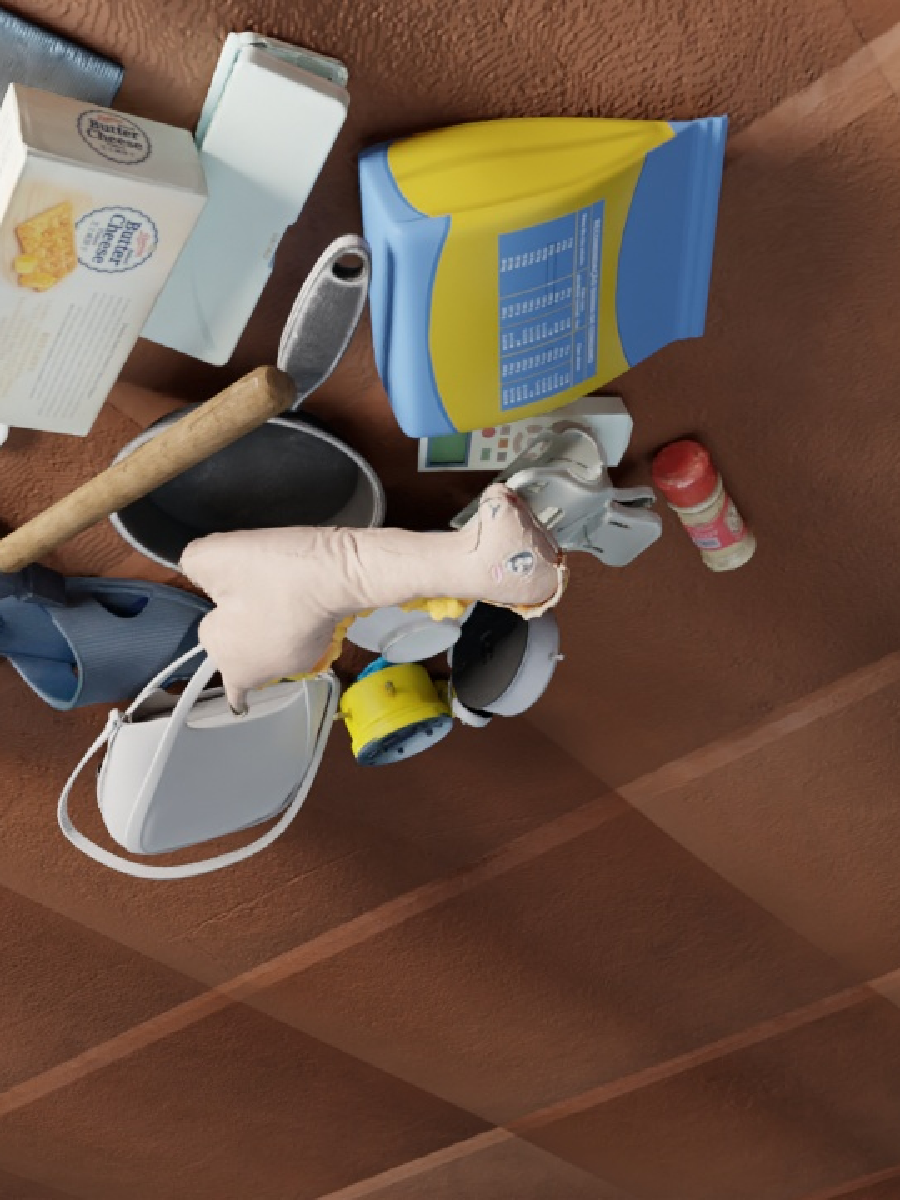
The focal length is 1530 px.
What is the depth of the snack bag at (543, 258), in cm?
89.3
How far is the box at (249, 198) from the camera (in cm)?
87.7
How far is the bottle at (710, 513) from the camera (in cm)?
108.1
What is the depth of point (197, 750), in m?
1.11
